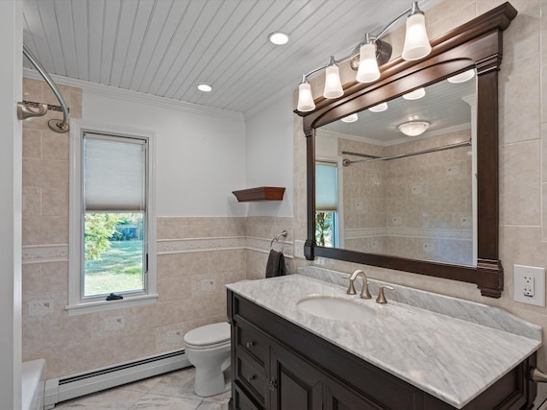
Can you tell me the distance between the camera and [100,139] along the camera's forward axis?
8.34 ft

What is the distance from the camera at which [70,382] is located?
7.53ft

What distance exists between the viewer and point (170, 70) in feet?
7.25

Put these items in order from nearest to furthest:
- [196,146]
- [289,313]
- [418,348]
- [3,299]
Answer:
1. [3,299]
2. [418,348]
3. [289,313]
4. [196,146]

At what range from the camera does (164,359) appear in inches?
104

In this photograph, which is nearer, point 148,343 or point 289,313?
point 289,313

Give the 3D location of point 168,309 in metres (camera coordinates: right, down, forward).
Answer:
(-0.94, 0.94, 2.73)

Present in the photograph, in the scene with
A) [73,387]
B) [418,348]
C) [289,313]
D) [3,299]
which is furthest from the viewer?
[73,387]

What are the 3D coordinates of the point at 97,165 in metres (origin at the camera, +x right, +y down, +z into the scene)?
(-1.44, -0.33, 2.52)

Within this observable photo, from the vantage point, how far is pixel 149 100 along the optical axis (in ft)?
8.84

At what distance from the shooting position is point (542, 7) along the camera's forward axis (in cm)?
104

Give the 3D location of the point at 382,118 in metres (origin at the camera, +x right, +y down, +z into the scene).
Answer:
(0.62, -0.49, 1.68)

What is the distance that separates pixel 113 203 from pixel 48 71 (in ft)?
3.45

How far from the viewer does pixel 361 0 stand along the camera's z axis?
142cm

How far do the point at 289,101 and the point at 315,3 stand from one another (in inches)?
41.4

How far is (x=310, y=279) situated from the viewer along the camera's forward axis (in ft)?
6.84

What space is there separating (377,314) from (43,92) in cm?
272

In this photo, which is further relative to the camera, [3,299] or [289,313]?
[289,313]

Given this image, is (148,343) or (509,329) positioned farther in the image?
(148,343)

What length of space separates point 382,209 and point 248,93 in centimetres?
161

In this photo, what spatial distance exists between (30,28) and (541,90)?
2.47 meters

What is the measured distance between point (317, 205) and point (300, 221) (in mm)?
250

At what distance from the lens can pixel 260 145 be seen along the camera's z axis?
2925 mm
